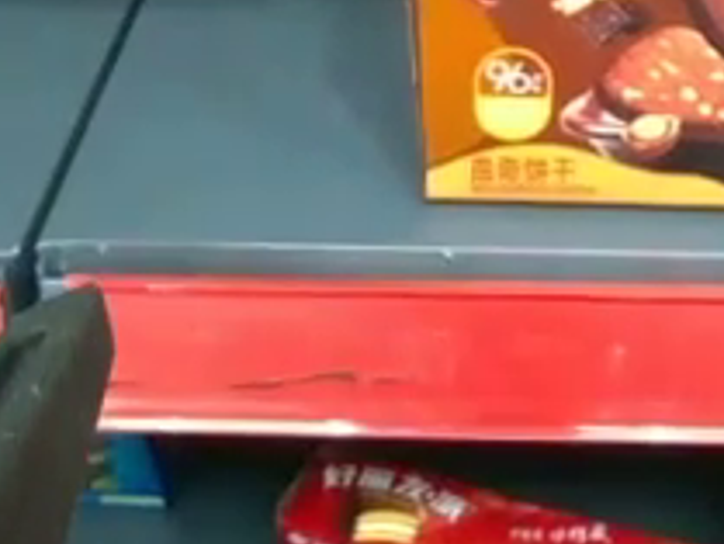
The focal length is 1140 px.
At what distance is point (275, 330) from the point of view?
0.964ft

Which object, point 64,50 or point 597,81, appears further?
point 64,50

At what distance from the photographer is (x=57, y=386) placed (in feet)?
0.354

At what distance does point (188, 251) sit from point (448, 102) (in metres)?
0.078

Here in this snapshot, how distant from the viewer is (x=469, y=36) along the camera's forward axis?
0.887 feet

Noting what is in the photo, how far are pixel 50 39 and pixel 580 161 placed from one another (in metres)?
0.183

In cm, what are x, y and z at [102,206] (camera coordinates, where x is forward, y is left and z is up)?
(31.4, 6.9, 1.7)

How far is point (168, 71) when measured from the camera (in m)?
0.362

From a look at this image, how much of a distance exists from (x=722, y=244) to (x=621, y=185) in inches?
1.20

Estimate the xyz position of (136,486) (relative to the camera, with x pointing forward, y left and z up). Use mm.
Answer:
(761, 148, -144)

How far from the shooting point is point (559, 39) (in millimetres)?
270

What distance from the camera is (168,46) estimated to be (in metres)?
0.372

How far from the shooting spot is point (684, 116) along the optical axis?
28.1 cm

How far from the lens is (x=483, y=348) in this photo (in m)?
0.289

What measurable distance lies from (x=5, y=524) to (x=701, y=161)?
0.766 ft

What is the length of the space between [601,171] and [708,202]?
0.032m

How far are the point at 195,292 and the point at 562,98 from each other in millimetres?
104

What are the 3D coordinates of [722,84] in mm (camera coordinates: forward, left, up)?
(275, -89, 46)

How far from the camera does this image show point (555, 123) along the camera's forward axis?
285mm
